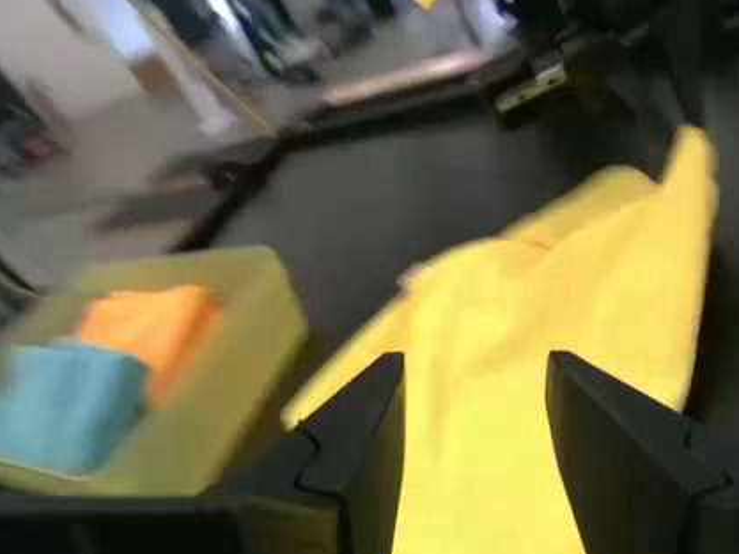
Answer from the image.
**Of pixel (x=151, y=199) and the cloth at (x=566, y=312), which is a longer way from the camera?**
pixel (x=151, y=199)

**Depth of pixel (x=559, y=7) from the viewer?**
31.6 cm

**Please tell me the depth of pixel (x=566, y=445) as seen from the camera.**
9.2 cm

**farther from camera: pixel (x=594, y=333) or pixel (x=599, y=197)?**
pixel (x=599, y=197)

